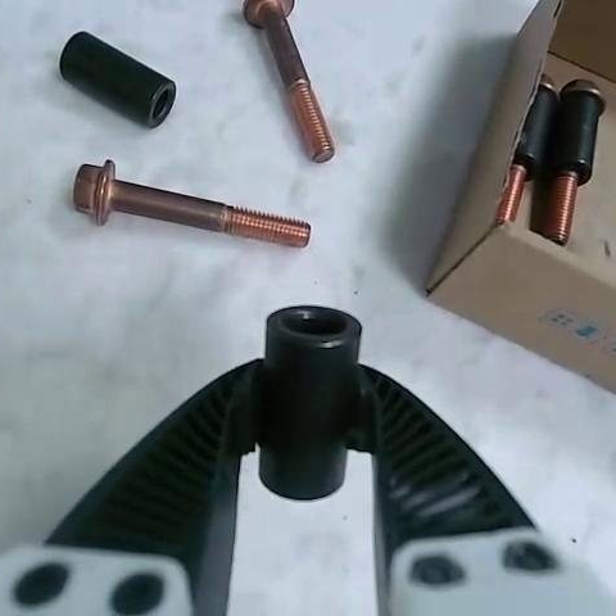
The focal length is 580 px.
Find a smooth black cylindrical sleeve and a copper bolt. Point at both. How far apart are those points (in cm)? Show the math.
Smooth black cylindrical sleeve: at (113, 77), depth ≈ 18.8 cm
Copper bolt: at (102, 193), depth ≈ 17.0 cm
Difference in the image plane ≈ 4.1 cm
Depth difference = 18.8 - 17.0 = 1.8 cm
Straight-line distance = √(difference in the image plane² + depth difference²) = √(4.1² + 1.8²) = 4.5 cm
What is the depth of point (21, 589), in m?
0.07
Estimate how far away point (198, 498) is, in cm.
9.0
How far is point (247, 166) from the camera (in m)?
0.20
